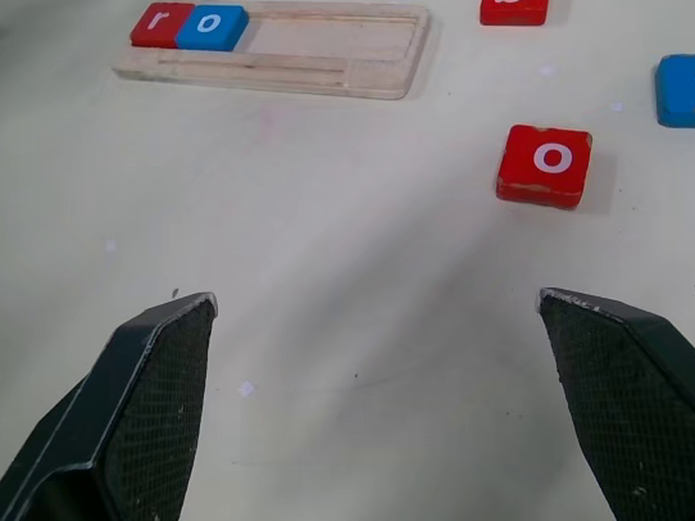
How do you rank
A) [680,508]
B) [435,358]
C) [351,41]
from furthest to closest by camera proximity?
[351,41]
[435,358]
[680,508]

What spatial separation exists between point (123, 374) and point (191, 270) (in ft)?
0.475

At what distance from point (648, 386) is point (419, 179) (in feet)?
0.477

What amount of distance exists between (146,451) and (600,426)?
0.069m

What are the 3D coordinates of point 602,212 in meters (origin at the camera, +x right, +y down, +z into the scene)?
(0.091, -0.017, 0.182)

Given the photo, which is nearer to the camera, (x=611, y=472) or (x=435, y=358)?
(x=611, y=472)

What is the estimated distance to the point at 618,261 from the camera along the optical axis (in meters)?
0.171

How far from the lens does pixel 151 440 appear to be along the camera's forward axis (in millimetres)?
67

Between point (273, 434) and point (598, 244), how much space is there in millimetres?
128

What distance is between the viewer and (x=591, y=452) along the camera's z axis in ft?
0.274

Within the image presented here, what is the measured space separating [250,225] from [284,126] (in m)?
0.055

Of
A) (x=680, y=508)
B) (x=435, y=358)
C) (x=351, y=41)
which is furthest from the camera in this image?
(x=351, y=41)

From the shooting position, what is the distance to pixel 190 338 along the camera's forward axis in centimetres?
8.7

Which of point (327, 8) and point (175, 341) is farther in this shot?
point (327, 8)

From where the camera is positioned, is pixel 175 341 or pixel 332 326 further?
pixel 332 326

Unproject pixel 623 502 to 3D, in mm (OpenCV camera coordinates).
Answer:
(41, 36, 75)

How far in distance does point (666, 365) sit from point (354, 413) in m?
0.110

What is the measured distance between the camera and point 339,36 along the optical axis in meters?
0.260

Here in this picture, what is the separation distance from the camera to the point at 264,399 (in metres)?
0.173

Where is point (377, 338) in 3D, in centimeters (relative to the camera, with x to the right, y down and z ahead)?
(1.0, 2.7, 17.6)

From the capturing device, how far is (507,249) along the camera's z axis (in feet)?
0.598

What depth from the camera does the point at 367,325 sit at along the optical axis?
0.587ft

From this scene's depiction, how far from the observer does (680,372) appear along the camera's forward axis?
6.7cm
